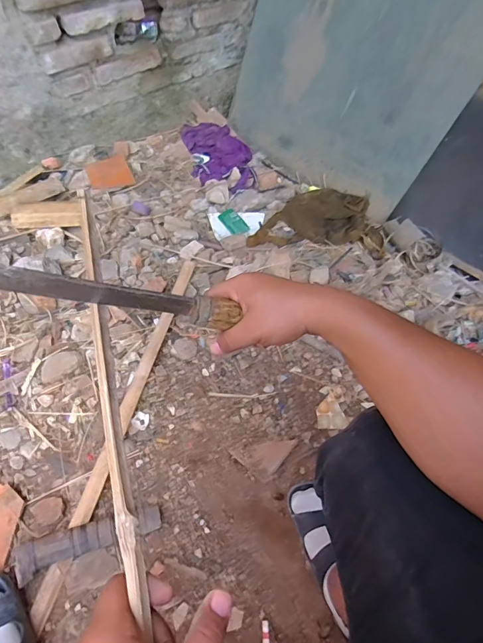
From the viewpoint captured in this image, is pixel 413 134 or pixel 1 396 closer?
pixel 1 396

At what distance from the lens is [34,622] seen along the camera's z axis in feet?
2.045

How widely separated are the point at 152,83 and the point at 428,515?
4.477ft

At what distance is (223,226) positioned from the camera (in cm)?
111.9

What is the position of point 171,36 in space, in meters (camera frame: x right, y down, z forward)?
(-0.219, -0.893, 1.208)

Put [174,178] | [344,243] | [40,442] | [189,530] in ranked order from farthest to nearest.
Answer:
[174,178]
[344,243]
[40,442]
[189,530]

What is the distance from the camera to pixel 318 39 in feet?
3.457

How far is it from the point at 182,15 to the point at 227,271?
0.823 meters

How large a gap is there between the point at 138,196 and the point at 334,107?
615 mm

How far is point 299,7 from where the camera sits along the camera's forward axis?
3.469 ft

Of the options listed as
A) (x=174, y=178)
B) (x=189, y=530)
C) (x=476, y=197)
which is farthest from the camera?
(x=174, y=178)

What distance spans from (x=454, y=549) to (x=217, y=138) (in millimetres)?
1294

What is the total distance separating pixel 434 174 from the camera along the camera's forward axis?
967 mm

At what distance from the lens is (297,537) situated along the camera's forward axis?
706 mm

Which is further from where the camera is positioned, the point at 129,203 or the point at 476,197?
the point at 129,203

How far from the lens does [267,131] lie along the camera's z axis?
1.253m

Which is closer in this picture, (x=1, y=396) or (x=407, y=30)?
(x=1, y=396)

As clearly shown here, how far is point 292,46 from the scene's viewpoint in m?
1.104

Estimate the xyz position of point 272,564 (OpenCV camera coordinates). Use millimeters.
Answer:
(55, 433, 686)

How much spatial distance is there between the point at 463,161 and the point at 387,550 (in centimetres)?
89.4

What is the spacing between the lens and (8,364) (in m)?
0.843

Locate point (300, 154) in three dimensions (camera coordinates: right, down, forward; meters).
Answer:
(0.185, -0.521, 1.197)

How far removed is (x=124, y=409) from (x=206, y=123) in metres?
1.045
